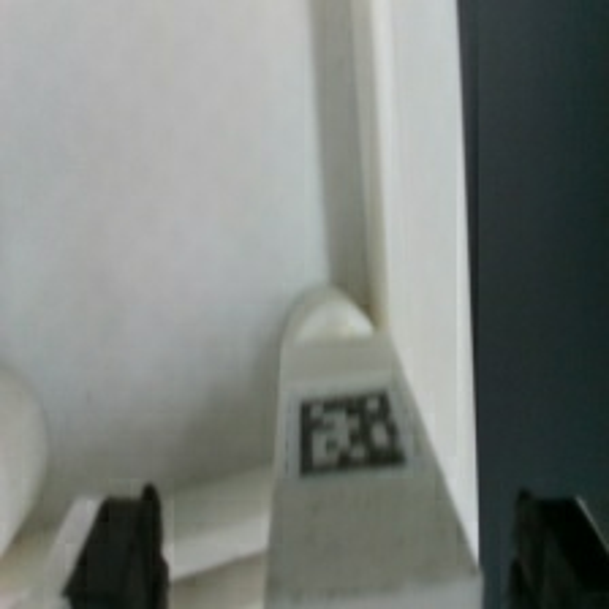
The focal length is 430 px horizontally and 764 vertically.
**How far is the spot at pixel [526, 156] from me, looking through this camera? No need to be exact.**
7 inches

**What's the spatial distance between the spot at pixel [520, 77] and the spot at pixel [371, 188]? No need to be exact.**
3 inches

**How far away does the spot at pixel [498, 221] sit from the point where this was shot? No need to be exact.**
7 inches

**Depth reading at the spot at pixel [373, 474]? No need to be exact.**
3 inches

**Judge whether the spot at pixel [371, 188] lies more than 13 inches away from the camera. Yes or no?**
no

